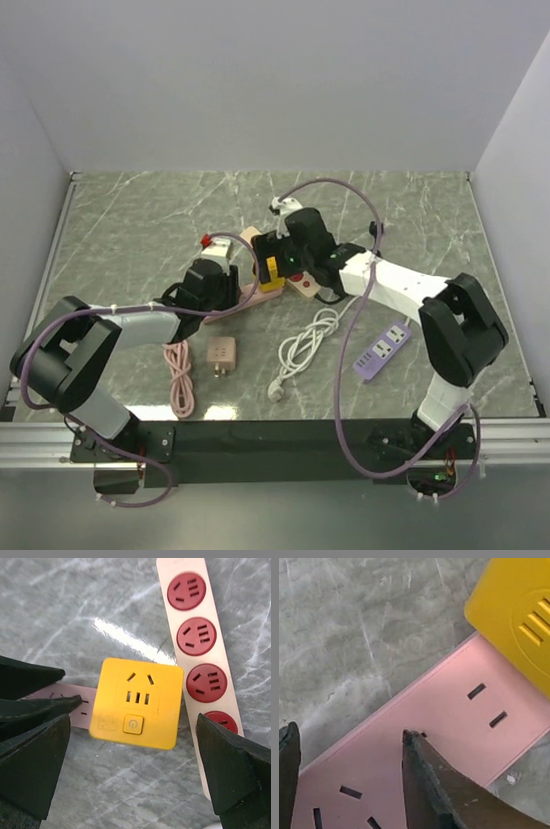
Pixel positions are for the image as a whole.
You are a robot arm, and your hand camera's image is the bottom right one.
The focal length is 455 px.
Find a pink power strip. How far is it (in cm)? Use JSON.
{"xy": [462, 729], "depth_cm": 15.7}
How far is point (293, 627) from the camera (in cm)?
17.9
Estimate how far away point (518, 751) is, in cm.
16.0
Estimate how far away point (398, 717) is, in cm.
15.5
